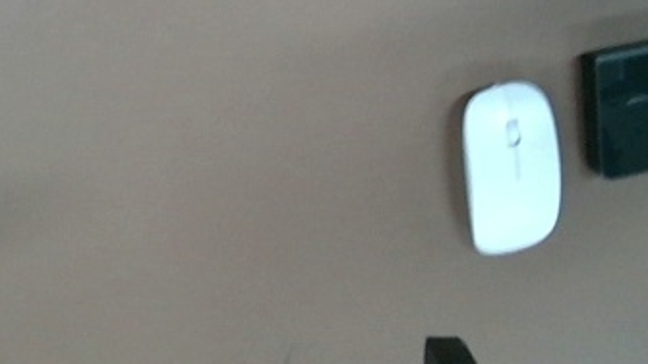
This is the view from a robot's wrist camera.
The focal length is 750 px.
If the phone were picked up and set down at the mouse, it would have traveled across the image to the left.
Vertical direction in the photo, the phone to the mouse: down.
